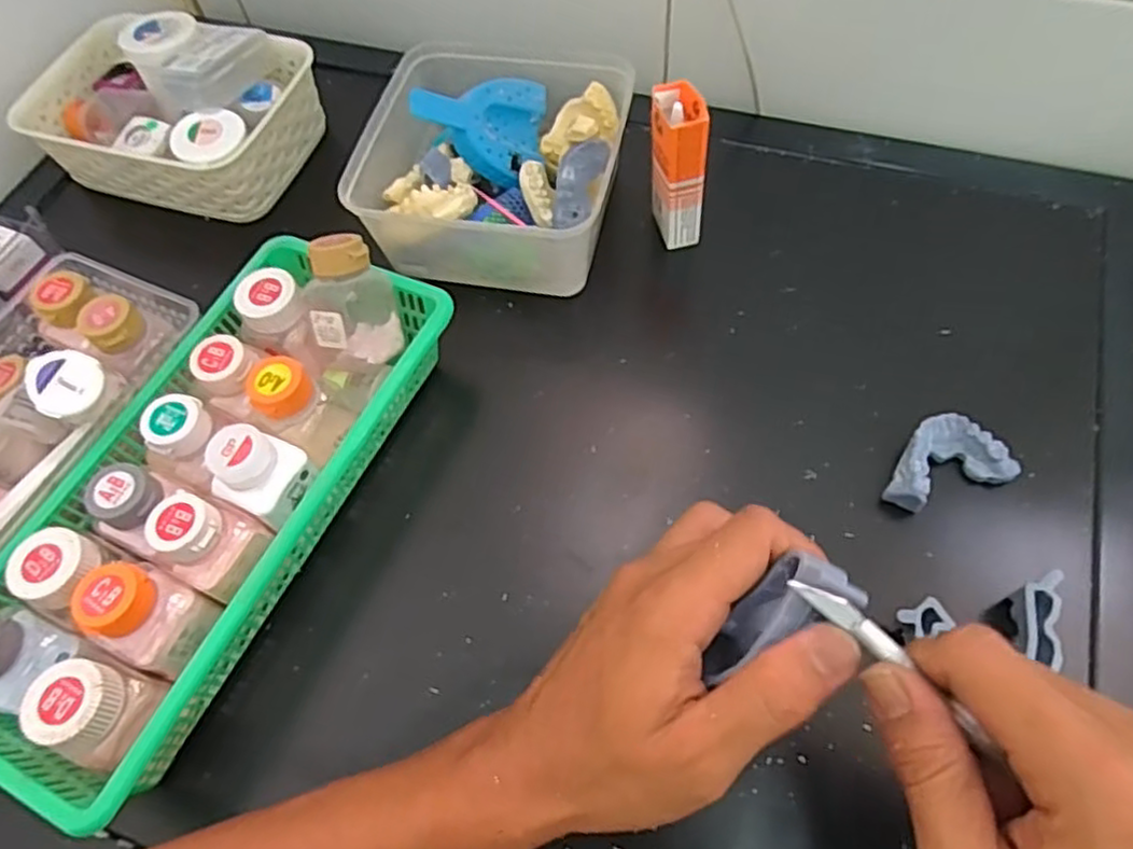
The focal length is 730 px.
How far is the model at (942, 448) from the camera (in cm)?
39.6
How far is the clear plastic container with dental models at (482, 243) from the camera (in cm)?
49.2
